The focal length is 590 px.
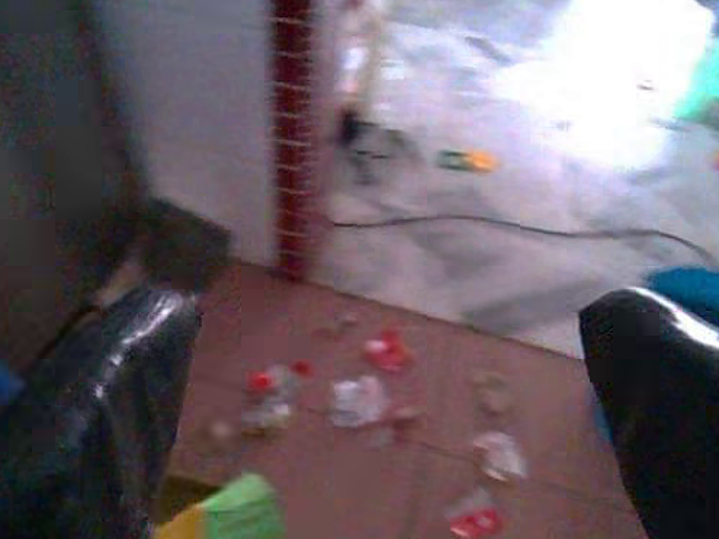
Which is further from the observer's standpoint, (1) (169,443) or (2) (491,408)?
(2) (491,408)

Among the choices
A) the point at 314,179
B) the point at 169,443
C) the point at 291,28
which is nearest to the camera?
the point at 169,443

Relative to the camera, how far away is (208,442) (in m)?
0.935

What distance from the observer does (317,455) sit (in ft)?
3.071

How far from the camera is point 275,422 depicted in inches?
37.61

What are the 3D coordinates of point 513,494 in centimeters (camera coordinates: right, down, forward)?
(24.2, 35.4, 91.8)

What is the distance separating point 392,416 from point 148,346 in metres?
0.947

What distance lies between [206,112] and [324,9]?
0.895 ft

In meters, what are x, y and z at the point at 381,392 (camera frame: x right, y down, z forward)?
(0.038, 0.215, 1.018)

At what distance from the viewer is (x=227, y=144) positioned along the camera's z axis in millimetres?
1035

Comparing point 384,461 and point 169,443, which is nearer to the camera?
point 169,443

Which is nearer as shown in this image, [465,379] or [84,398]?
[84,398]

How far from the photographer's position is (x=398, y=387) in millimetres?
1036

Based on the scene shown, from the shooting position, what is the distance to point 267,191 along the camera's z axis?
1075 millimetres

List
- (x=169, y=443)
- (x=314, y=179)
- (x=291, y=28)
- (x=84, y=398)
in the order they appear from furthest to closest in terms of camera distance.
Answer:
(x=314, y=179) → (x=291, y=28) → (x=169, y=443) → (x=84, y=398)

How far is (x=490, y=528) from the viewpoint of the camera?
87.9 centimetres

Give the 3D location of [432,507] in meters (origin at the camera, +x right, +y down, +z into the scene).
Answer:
(0.112, 0.366, 0.894)

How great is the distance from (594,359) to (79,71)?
982mm

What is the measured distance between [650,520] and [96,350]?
0.078m

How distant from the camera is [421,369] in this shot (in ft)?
3.500

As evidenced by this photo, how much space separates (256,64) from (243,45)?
34 mm

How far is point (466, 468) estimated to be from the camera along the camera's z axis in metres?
0.941

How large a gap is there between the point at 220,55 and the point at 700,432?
3.176 feet
